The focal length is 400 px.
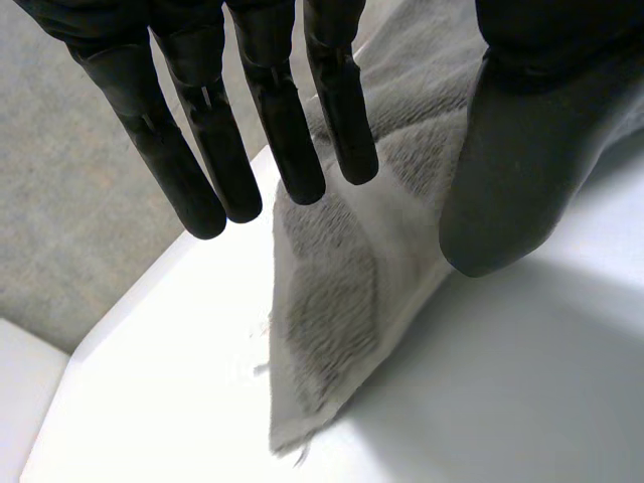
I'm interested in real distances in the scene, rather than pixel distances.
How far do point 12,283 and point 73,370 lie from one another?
0.185m

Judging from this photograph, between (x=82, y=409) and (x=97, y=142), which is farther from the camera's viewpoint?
(x=97, y=142)

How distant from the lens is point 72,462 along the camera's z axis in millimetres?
334

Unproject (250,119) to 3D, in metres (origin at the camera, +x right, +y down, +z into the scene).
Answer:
(-0.124, -0.213, 0.669)

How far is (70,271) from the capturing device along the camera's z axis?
2.022ft

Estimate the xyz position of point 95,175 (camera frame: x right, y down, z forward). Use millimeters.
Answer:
(-348, -106, 600)

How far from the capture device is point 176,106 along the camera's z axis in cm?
62.2

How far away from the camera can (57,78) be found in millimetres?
556

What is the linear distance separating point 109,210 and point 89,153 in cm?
9.0

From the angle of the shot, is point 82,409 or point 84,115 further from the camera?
point 84,115

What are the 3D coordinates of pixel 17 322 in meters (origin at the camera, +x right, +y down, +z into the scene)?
(-0.471, 0.120, 0.604)

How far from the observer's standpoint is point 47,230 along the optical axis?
0.593 m

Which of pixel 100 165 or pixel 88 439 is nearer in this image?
pixel 88 439

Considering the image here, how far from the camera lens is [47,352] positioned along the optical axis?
587 mm

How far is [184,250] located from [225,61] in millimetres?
315

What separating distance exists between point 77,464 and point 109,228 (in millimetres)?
388

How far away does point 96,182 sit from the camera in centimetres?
60.3

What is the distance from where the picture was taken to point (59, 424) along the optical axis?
1.373ft

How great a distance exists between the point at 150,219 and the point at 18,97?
0.238m

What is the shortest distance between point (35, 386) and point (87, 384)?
0.137m

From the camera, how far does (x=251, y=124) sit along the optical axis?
0.672 m
